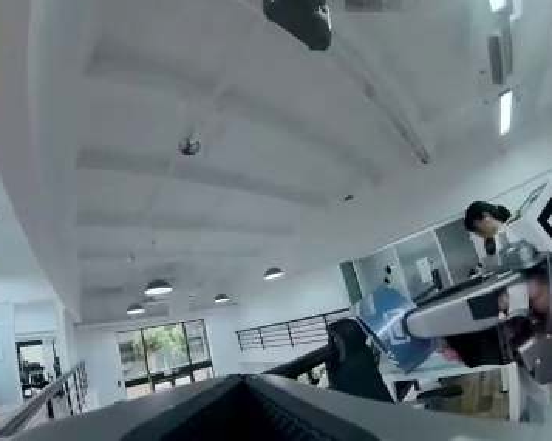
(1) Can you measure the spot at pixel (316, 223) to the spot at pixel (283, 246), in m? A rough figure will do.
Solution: 1.3 meters.
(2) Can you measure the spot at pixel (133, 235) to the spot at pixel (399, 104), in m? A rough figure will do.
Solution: 5.5 meters.
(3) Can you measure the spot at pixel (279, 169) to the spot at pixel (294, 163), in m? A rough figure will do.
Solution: 0.3 meters.
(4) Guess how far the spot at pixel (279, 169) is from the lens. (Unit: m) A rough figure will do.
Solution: 4.4 meters.
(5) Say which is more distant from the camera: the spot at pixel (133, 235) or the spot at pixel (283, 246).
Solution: The spot at pixel (283, 246).
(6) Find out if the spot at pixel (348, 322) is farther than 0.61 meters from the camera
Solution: Yep.
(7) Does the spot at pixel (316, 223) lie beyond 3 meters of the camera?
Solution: Yep.
